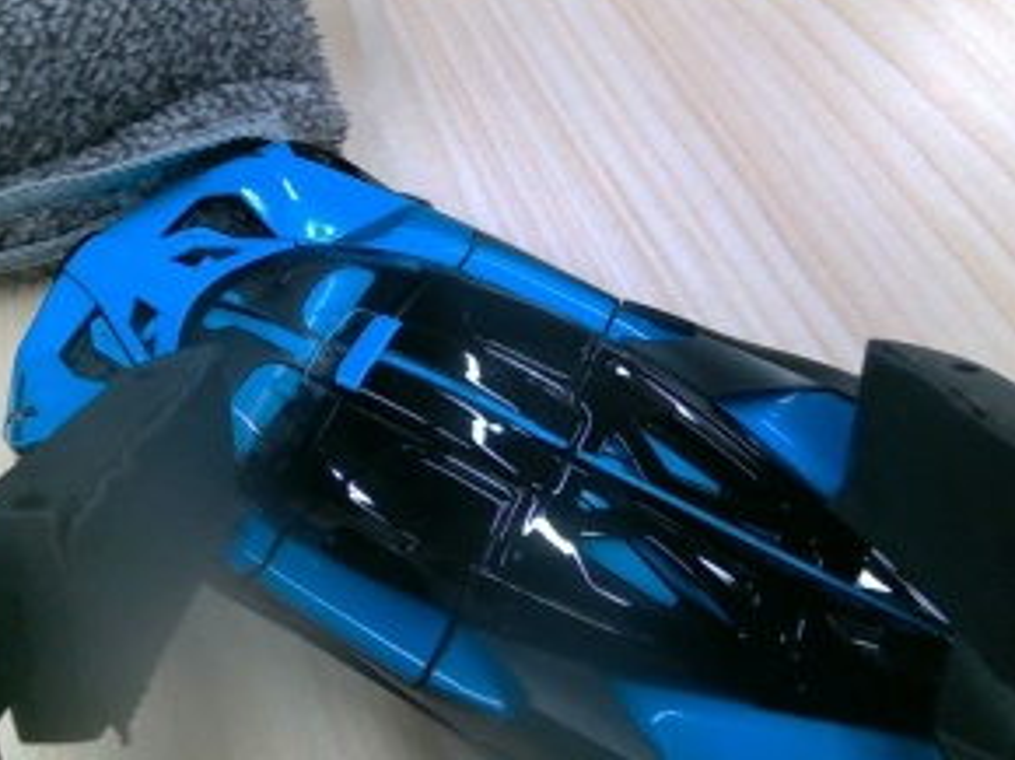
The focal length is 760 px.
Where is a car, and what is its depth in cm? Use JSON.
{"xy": [537, 527], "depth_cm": 8.7}
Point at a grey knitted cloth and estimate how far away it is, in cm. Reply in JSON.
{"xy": [68, 54], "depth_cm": 12.8}
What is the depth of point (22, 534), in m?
0.058
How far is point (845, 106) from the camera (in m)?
0.164
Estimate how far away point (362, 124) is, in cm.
16.4
